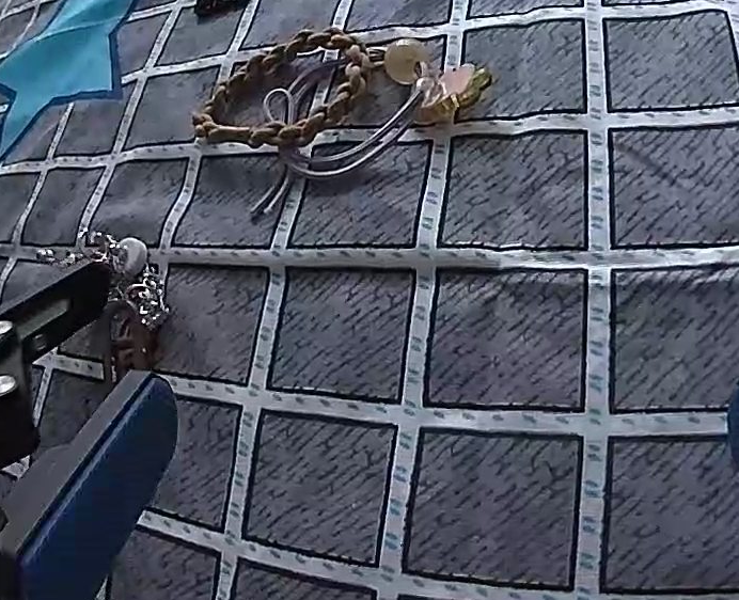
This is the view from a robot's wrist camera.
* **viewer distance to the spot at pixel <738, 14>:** 0.151 metres
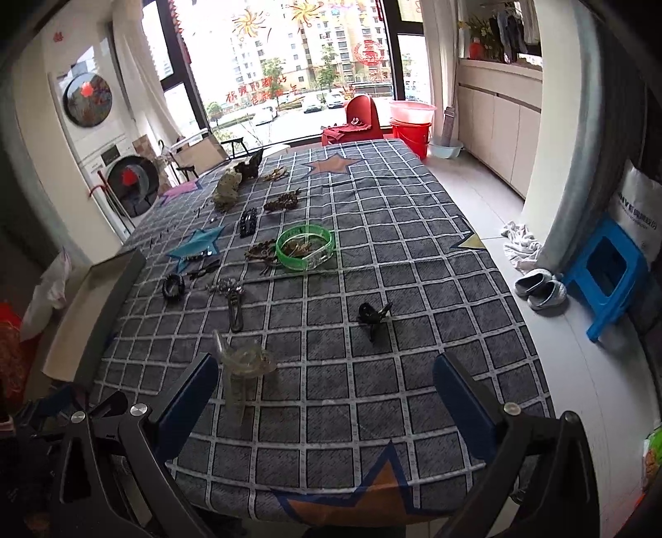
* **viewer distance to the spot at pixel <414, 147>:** 1.672 metres
